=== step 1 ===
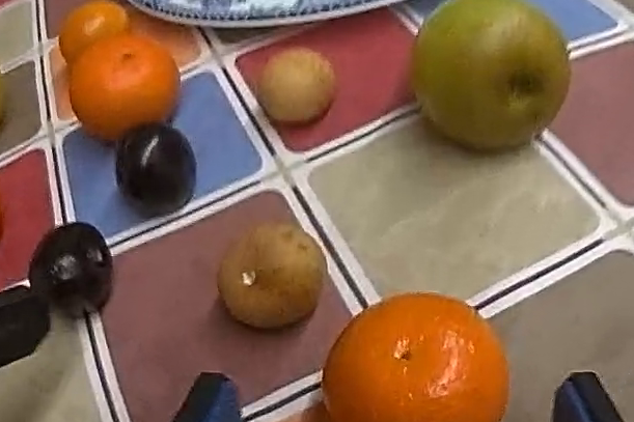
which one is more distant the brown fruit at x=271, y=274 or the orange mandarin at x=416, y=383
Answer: the brown fruit
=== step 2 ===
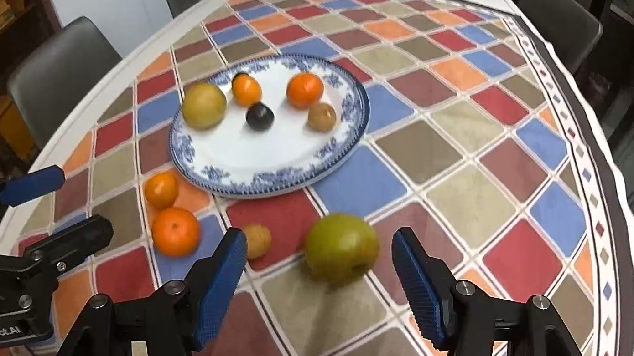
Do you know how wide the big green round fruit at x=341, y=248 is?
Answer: 4.8 centimetres
